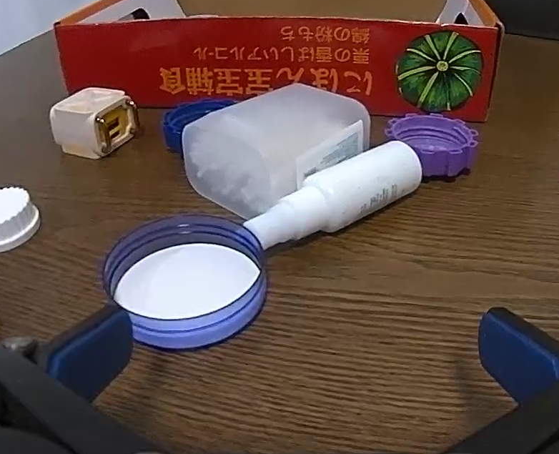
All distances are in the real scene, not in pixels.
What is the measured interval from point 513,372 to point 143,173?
9.88 inches

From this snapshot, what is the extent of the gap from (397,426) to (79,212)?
7.95 inches

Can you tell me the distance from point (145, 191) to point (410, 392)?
0.19m

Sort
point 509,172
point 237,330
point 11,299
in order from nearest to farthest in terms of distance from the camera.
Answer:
1. point 237,330
2. point 11,299
3. point 509,172

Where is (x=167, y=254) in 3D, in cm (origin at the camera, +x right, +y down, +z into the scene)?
(-5.1, 1.3, 23.7)

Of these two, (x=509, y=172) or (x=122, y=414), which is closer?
(x=122, y=414)

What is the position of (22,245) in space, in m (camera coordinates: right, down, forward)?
(-0.135, 0.012, 0.256)

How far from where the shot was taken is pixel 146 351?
7.79 inches

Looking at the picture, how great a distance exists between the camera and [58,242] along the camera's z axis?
259 millimetres

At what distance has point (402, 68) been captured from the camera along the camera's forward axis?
33.9cm

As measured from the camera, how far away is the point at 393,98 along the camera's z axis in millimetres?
354

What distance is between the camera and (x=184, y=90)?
38.0 cm

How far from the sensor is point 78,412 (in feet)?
0.23

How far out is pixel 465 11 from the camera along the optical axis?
0.42 metres

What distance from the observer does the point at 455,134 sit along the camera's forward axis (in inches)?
11.48

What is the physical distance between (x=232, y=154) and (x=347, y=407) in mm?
136

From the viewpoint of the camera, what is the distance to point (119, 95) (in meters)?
0.34

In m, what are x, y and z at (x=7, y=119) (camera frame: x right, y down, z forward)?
(-0.232, -0.086, 0.403)

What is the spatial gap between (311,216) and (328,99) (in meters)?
0.08

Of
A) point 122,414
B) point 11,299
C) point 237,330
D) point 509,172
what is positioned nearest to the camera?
point 122,414

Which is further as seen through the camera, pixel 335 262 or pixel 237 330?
pixel 335 262

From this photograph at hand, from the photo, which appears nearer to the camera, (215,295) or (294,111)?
(215,295)

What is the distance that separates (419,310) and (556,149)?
18.9 centimetres
